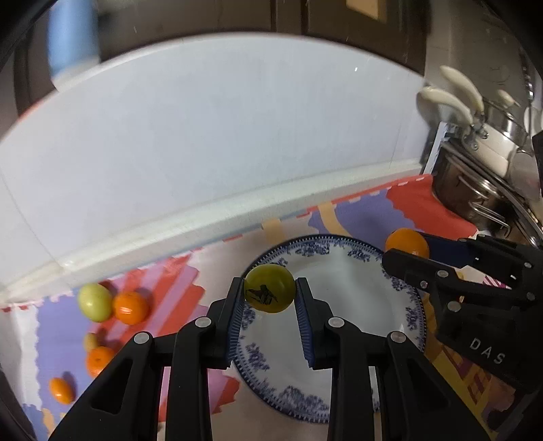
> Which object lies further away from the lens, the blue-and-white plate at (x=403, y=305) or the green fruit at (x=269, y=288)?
The blue-and-white plate.
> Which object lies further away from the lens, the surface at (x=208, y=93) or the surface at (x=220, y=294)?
The surface at (x=220, y=294).
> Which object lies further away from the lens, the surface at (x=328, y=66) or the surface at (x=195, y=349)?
The surface at (x=328, y=66).
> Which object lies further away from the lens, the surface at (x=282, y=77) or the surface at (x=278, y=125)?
The surface at (x=278, y=125).
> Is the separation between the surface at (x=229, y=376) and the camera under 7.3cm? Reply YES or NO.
NO.
